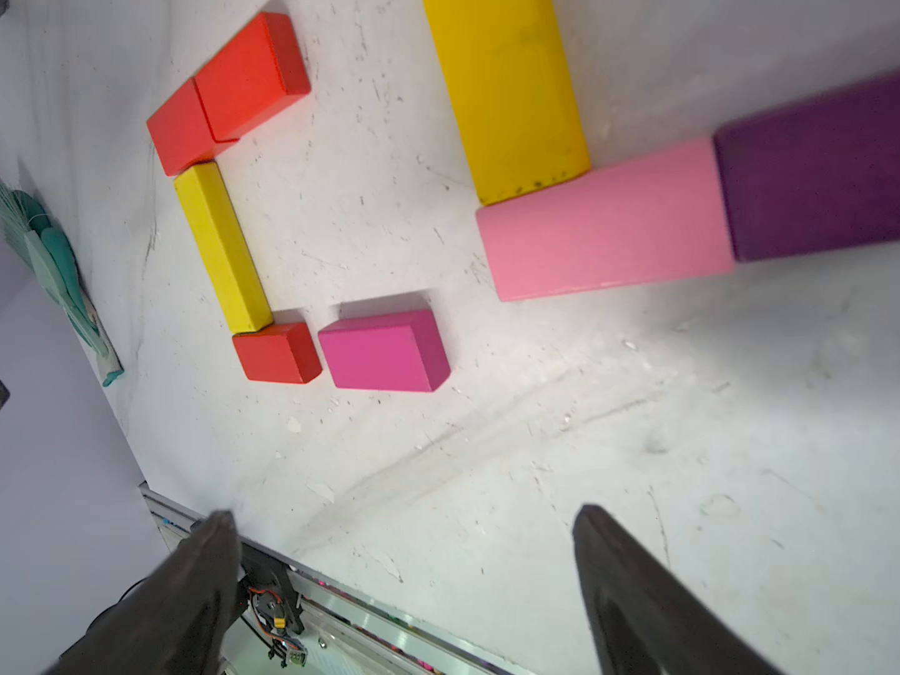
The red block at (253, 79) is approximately 33 mm in width.
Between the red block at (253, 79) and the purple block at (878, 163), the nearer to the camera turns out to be the purple block.
